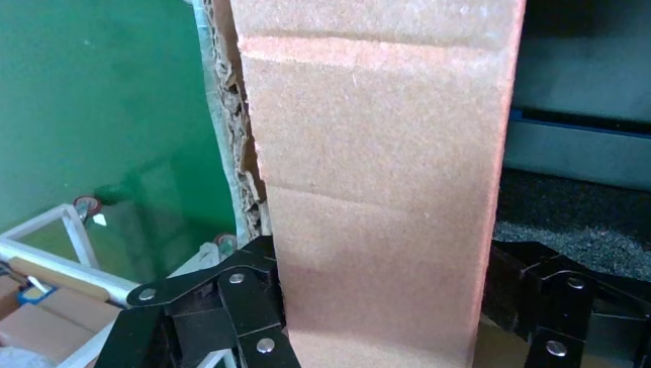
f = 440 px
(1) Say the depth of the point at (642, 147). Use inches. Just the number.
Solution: 11.4
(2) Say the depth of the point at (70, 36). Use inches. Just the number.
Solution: 53.5
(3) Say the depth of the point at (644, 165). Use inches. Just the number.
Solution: 11.5
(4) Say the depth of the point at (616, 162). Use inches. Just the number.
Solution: 11.8
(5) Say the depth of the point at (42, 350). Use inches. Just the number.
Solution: 40.9
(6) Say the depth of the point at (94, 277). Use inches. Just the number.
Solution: 48.6
